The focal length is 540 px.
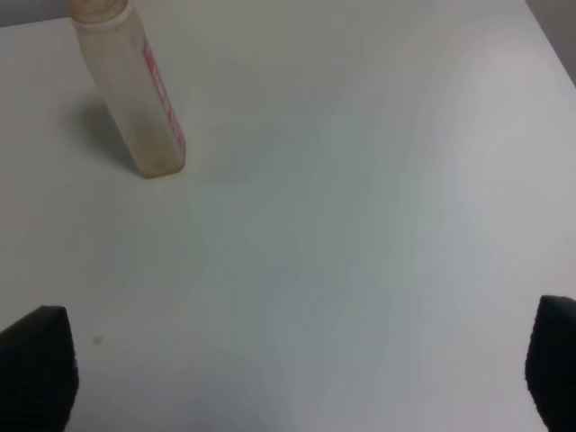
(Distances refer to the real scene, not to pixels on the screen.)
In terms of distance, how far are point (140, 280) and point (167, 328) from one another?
4.4 cm

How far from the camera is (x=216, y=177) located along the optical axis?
0.43 metres

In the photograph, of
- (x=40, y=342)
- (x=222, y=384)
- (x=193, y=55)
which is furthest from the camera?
(x=193, y=55)

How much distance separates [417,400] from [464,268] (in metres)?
0.10

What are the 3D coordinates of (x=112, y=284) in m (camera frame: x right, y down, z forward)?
(-0.120, 0.045, 0.377)

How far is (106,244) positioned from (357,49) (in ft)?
0.95

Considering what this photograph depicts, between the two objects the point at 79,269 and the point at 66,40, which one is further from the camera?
the point at 66,40

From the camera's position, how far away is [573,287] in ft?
1.15

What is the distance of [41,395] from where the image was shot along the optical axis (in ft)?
0.34

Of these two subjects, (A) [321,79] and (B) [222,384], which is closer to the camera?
(B) [222,384]

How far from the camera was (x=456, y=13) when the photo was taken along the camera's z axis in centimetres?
53.5

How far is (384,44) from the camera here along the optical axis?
0.52m

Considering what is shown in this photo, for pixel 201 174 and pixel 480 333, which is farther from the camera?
pixel 201 174

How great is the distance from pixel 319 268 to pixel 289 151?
0.376 feet

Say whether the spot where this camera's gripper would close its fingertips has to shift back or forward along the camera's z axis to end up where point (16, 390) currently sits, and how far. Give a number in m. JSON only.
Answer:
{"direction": "back", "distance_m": 0.024}

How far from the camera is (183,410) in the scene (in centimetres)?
32.1

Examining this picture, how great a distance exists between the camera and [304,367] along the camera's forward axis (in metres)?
0.33

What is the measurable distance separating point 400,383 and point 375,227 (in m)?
0.11

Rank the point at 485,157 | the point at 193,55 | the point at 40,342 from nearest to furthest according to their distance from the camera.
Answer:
the point at 40,342 < the point at 485,157 < the point at 193,55

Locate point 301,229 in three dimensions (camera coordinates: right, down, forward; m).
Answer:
(0.011, 0.007, 0.394)

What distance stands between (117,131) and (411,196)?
0.838 feet

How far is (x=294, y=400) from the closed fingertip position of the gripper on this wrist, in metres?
0.21

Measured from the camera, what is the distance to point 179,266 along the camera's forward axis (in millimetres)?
382

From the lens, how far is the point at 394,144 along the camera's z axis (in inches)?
17.21

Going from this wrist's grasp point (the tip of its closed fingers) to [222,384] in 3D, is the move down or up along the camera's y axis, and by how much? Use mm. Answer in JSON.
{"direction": "down", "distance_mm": 69}

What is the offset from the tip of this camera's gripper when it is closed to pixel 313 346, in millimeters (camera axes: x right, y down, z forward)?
(13, 49, 219)

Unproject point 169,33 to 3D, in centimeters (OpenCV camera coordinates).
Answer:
(-11.8, -18.8, 55.2)
